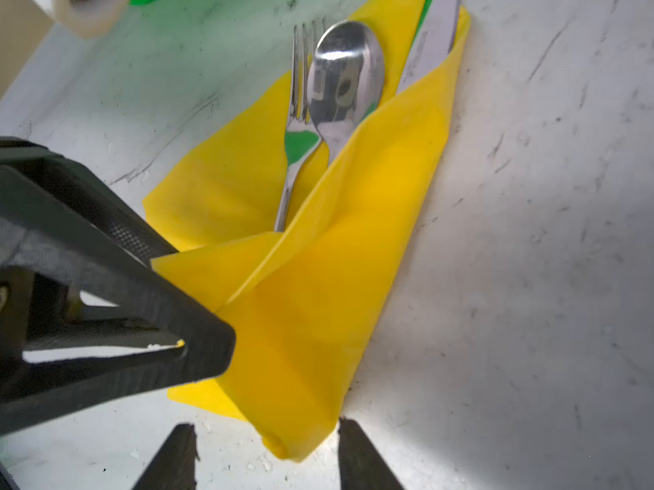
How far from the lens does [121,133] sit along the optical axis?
0.233 m

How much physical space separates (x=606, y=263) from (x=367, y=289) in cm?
7.2

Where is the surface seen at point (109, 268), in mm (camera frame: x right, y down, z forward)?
(-55, 6, 76)

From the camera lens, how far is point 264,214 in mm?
172

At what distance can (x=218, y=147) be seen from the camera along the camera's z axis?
0.190 meters

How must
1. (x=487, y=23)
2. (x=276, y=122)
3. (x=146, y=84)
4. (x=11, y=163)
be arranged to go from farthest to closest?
(x=146, y=84) → (x=276, y=122) → (x=487, y=23) → (x=11, y=163)

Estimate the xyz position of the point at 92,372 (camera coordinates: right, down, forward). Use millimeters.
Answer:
(-66, 33, 83)

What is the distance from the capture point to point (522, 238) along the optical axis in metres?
0.132

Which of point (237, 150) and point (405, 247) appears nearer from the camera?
point (405, 247)

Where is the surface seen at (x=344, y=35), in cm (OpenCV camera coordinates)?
(0.6, -8.1, 14.4)

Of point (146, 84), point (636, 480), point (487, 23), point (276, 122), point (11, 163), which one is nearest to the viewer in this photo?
point (11, 163)

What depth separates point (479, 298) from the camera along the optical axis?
135 mm

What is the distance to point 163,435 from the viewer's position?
18.6cm

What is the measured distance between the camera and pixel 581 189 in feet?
0.420

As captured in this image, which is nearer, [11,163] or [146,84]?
[11,163]

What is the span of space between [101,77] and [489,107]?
285 mm

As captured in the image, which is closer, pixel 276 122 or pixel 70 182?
pixel 70 182

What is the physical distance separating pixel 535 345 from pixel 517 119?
0.243 ft

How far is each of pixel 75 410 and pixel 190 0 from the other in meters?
0.241

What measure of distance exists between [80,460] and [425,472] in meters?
0.239

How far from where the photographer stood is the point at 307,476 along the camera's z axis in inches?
5.95

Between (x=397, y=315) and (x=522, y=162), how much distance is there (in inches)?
2.66

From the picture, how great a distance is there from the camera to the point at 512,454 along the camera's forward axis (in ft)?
0.416
